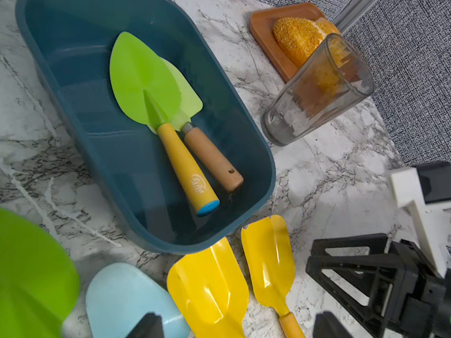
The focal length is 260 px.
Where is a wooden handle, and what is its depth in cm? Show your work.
Pixel: (212, 158)
Opposite edges: (185, 127), (237, 187)
Apparent size = √((237 - 185)² + (187 - 127)²) = 79 px
Physical size ≈ 8.6 cm
Depth = focal length × physical size / apparent size = 260 × 8.6 / 79 = 28.3 cm
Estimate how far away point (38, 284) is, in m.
0.185
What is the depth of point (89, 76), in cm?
26.2
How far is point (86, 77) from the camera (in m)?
0.260
